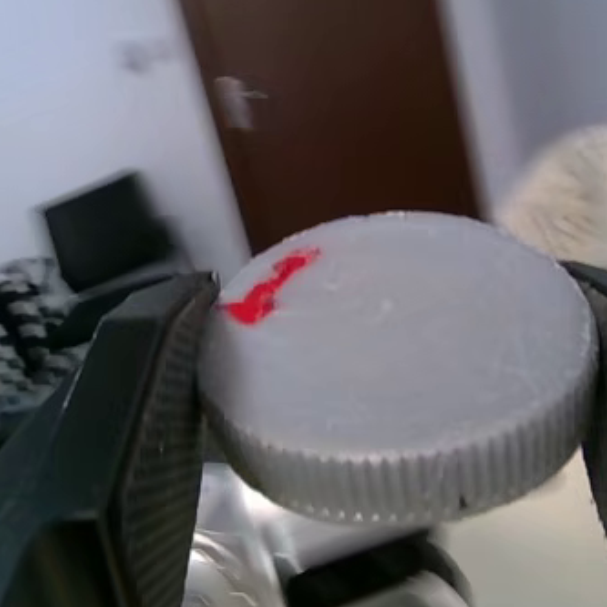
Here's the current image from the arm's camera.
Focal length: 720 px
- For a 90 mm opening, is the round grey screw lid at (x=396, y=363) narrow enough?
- Yes
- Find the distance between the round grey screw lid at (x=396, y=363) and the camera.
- The depth is 85 mm.
